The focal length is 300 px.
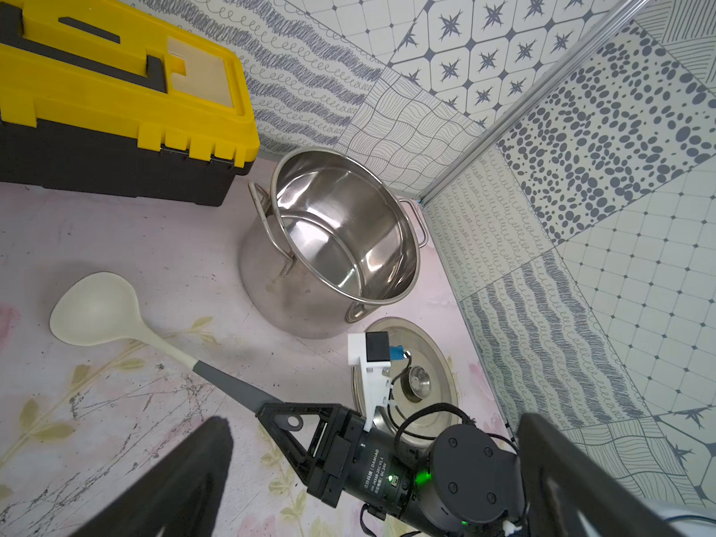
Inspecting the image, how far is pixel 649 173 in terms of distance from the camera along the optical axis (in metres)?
0.558

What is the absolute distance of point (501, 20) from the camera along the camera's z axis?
0.560 m

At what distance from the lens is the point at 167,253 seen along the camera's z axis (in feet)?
1.483

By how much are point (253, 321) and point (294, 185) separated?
0.228 metres

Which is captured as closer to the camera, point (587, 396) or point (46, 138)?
point (46, 138)

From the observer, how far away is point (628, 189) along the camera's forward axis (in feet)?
1.919

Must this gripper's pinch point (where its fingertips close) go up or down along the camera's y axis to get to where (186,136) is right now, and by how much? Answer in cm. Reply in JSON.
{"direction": "up", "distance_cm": 20.0}

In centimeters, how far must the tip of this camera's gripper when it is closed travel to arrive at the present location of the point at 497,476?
17.6

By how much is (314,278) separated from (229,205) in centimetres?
27.5

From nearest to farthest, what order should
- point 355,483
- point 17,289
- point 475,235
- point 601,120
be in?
1. point 355,483
2. point 17,289
3. point 601,120
4. point 475,235

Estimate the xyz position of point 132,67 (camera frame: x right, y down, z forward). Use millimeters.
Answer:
(-259, -218, 356)

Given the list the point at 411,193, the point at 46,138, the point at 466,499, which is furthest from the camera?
the point at 411,193

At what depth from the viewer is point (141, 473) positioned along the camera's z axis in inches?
13.25

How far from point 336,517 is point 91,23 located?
63.2 centimetres

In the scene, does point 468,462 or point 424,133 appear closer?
point 468,462

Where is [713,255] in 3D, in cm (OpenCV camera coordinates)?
(62.0, -2.2, 49.0)

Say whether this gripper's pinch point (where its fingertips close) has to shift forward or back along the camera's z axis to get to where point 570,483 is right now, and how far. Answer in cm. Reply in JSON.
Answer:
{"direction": "back", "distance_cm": 2.6}

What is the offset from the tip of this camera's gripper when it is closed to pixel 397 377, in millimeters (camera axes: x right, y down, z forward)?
(70, 143, 470)

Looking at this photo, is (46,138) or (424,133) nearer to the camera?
(46,138)

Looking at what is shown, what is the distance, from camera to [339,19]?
1.613 ft

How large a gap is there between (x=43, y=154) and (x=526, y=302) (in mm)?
898

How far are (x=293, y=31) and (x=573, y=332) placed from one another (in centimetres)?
79.4

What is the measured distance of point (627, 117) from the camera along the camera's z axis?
0.589m

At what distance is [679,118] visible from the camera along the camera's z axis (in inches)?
20.66

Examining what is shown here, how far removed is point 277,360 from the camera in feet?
1.548

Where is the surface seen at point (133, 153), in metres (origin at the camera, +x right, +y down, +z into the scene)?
(-0.264, -0.128, 0.367)

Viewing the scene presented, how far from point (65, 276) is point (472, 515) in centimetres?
48.1
